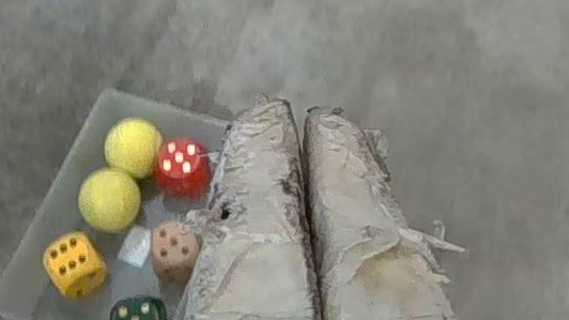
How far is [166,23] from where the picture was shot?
90.3cm

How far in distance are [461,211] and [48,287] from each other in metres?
0.456

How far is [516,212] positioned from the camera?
2.512 ft

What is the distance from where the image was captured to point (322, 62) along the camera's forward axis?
2.846 ft

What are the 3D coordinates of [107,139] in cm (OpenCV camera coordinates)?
(-20.1, -2.3, 76.3)

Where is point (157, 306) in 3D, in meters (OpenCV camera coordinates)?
(-0.126, 0.144, 0.668)

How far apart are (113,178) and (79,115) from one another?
0.152m

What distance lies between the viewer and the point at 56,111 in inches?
33.00

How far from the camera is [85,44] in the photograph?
888 millimetres

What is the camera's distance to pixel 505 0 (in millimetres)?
910

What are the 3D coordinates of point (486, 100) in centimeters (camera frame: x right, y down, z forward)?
(23.6, -7.1, 83.6)

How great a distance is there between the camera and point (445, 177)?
788mm

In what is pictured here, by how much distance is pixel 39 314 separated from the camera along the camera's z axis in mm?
715

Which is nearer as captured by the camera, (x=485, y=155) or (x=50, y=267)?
(x=50, y=267)

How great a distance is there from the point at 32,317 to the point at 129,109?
0.253 m

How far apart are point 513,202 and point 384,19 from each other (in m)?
0.288

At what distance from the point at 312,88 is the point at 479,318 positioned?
1.072ft

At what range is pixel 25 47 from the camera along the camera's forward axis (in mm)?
888

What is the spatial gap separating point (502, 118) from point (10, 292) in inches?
23.14
